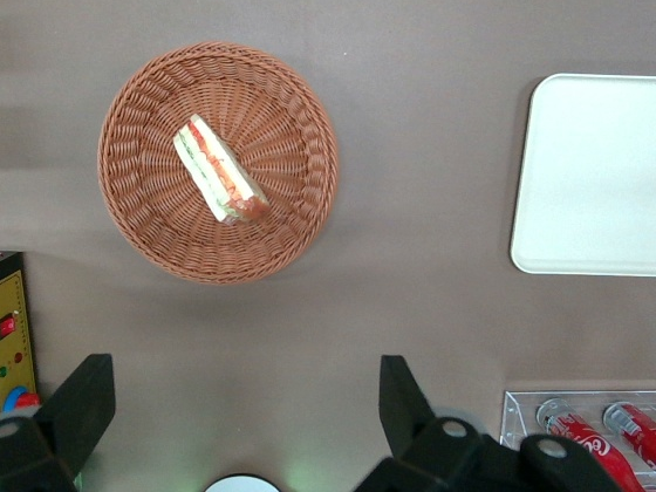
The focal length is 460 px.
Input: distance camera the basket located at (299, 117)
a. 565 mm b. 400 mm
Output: a.
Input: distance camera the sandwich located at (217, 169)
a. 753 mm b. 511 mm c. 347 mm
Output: b.
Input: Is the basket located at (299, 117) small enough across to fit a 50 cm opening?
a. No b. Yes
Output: b.
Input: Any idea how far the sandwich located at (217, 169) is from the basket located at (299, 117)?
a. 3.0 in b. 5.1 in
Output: b.
